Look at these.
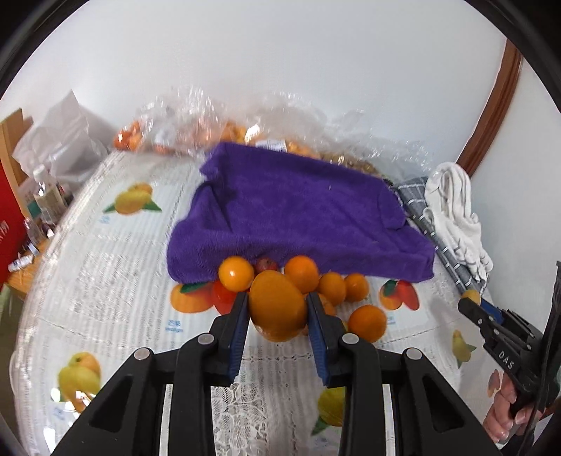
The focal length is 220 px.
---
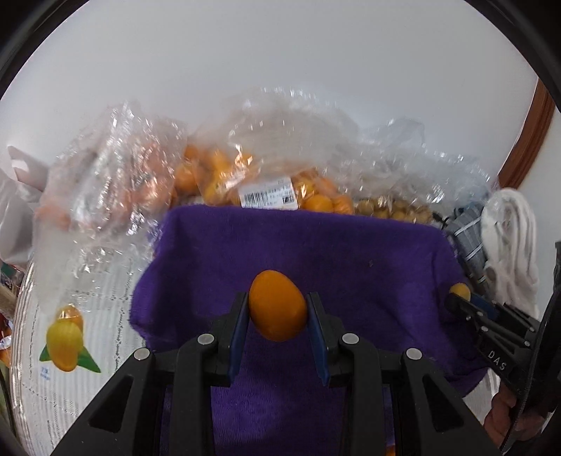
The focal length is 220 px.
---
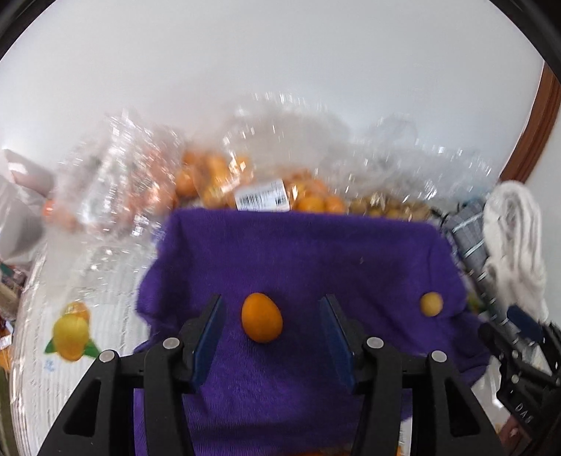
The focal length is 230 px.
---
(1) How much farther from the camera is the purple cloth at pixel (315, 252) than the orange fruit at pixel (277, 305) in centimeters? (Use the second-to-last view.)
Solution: The difference in camera distance, the purple cloth at pixel (315, 252) minus the orange fruit at pixel (277, 305), is 10.6 cm.
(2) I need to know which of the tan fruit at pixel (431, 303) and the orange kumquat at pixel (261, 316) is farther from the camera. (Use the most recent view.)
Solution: Comparing the orange kumquat at pixel (261, 316) and the tan fruit at pixel (431, 303), the more distant object is the tan fruit.
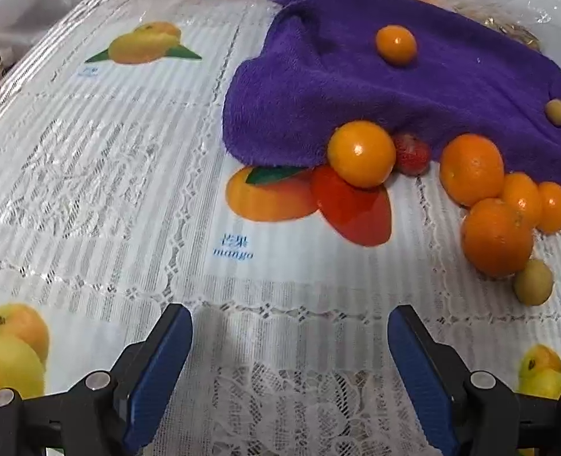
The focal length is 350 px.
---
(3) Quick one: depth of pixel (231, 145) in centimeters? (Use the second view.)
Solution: The camera's distance to pixel (231, 145) comes out to 19.2 cm.
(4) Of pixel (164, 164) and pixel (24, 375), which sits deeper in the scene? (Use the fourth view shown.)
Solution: Comparing pixel (164, 164) with pixel (24, 375), the object at greater depth is pixel (164, 164).
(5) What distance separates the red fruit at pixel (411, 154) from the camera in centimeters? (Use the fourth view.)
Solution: The distance from the camera to the red fruit at pixel (411, 154) is 17.7 cm.
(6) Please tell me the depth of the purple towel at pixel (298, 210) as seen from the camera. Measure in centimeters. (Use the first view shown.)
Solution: The camera's distance to the purple towel at pixel (298, 210) comes out to 30.5 cm.
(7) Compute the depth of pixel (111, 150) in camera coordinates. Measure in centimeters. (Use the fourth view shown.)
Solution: Pixel (111, 150) is at a depth of 16.8 cm.
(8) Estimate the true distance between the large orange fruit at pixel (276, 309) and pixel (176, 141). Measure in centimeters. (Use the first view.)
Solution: The large orange fruit at pixel (276, 309) and pixel (176, 141) sit about 33.2 cm from each other.
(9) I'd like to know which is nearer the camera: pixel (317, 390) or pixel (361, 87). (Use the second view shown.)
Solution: Comparing pixel (317, 390) and pixel (361, 87), the smaller distance from the camera belongs to pixel (317, 390).
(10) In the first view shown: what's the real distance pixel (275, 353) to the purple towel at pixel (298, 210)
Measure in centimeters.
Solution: Measured in 3D, the distance from pixel (275, 353) to the purple towel at pixel (298, 210) is 19.6 cm.
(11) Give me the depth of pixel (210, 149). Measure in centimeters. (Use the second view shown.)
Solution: The z-distance from the camera to pixel (210, 149) is 21.5 cm.
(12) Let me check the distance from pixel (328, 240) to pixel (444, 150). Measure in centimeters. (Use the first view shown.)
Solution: A string stretched from pixel (328, 240) to pixel (444, 150) would measure 58.7 cm.
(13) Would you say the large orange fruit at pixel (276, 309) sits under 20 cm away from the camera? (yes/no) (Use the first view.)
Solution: yes
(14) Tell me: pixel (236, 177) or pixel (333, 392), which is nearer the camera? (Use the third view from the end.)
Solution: Of pixel (236, 177) and pixel (333, 392), the one in front from the camera's view is pixel (333, 392).
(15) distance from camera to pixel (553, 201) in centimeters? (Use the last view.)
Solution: The z-distance from the camera to pixel (553, 201) is 16.8 cm.
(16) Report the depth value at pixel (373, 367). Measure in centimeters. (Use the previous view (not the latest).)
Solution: From where the picture was taken, pixel (373, 367) is about 6.3 cm away.
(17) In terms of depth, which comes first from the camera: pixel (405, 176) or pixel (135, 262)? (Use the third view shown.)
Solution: When pixel (405, 176) and pixel (135, 262) are compared by distance to the camera, the closer is pixel (135, 262).
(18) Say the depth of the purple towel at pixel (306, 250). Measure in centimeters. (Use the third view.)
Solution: The estimated depth of the purple towel at pixel (306, 250) from the camera is 23.8 cm.
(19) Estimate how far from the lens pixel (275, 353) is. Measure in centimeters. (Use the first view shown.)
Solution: Relative to the camera, pixel (275, 353) sits at a depth of 18.0 cm.
